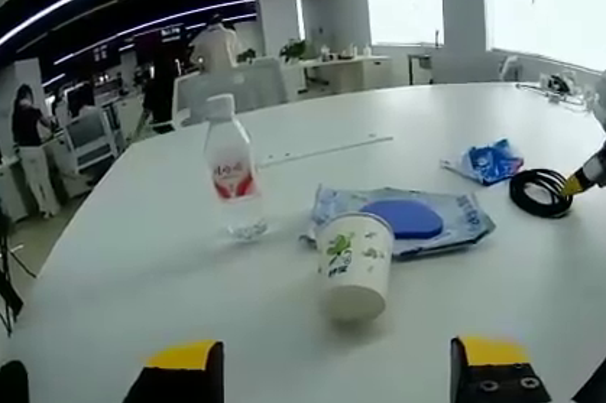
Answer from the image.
[request] Looking at the picture, what's the actual width of the paper cup at pixel x=355, y=265?
A: 11 centimetres B: 6 centimetres
[reply] B
[request] Would you say the white oval table at pixel x=154, y=285 or the blue snack bag at pixel x=489, y=161 is farther from the camera?
A: the blue snack bag B: the white oval table
[reply] A
[request] Give an estimate of the overall length of the paper cup at pixel x=355, y=265.
A: 16 centimetres B: 28 centimetres C: 47 centimetres D: 9 centimetres
[reply] D
[request] Ranking the paper cup at pixel x=355, y=265 and the blue disc at pixel x=410, y=218 by distance from the camera, which comes out farther?
A: the blue disc B: the paper cup
[reply] A
